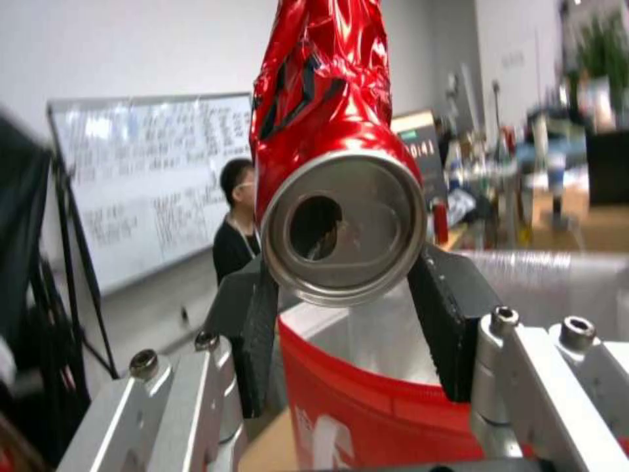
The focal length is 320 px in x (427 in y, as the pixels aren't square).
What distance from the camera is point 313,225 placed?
107 millimetres

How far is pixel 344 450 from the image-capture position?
0.239 meters

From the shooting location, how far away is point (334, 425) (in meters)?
0.242

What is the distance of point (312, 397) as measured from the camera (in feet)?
0.868

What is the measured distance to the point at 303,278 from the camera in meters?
0.114

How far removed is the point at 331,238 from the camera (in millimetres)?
109
